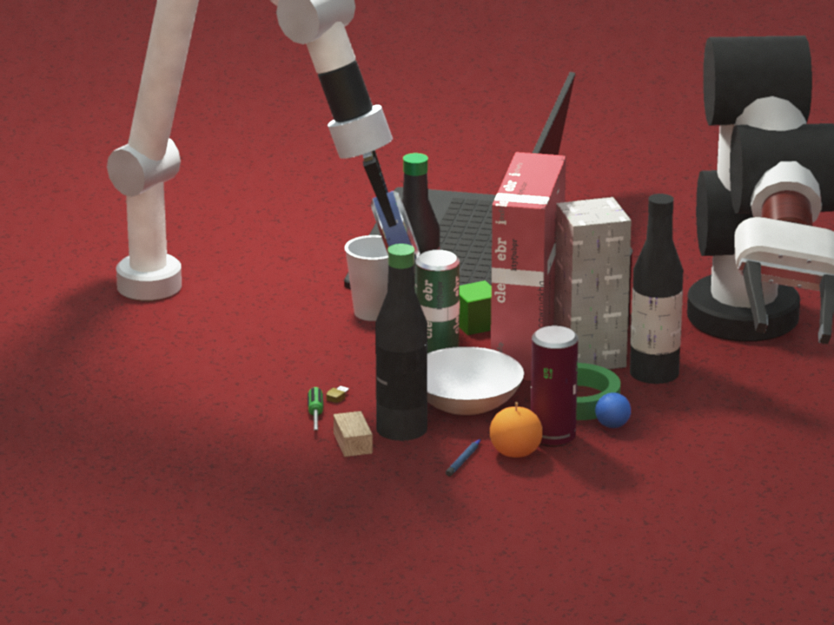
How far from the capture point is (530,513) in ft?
10.505

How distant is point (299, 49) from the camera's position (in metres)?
4.507

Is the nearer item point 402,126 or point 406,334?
point 406,334

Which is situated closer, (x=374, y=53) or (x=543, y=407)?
(x=543, y=407)

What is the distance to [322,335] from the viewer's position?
360.3 centimetres

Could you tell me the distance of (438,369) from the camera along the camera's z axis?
3.471 m

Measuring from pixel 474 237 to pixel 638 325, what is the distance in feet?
1.439

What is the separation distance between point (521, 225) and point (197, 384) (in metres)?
0.439

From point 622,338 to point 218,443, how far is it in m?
0.518

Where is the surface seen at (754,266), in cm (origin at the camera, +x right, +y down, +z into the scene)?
(38.8, -5.3, 331.5)

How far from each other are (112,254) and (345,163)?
0.431m

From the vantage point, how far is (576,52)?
449.5cm

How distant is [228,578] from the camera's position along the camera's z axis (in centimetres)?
307.8

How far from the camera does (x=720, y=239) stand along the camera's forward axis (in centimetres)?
353.9

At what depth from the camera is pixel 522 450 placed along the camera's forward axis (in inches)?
129.64

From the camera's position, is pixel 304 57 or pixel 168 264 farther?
pixel 304 57

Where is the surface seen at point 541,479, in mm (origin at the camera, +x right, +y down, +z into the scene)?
(141, 190, 3271)
